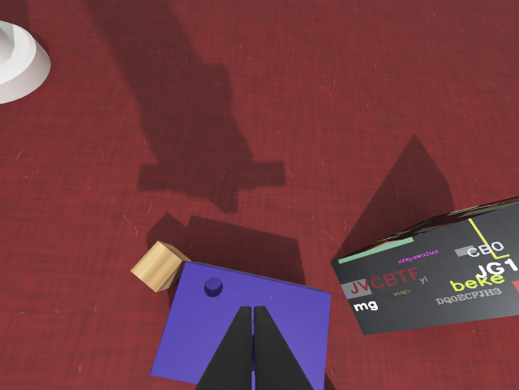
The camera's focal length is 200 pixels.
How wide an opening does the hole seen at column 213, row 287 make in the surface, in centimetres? 1.1 cm
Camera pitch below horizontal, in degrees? 70 deg
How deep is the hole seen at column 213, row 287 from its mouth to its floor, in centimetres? 0.5 cm
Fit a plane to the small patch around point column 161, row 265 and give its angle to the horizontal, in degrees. 0 deg
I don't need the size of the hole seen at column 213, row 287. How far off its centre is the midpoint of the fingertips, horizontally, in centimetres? 2.2 cm
